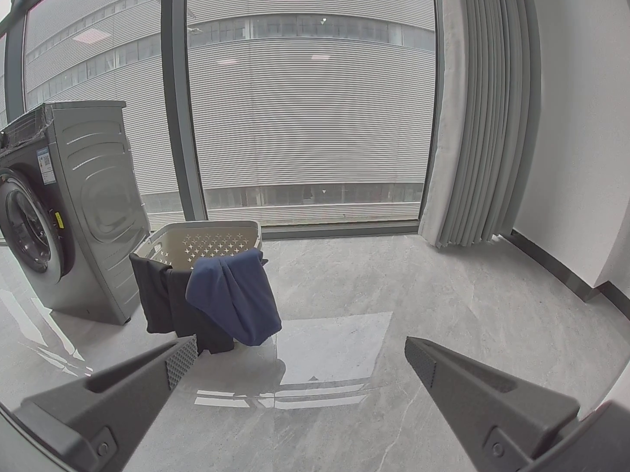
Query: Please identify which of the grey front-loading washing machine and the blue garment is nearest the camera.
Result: Going with the blue garment.
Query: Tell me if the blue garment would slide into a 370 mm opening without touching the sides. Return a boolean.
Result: True
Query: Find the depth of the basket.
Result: Close to 791 mm.
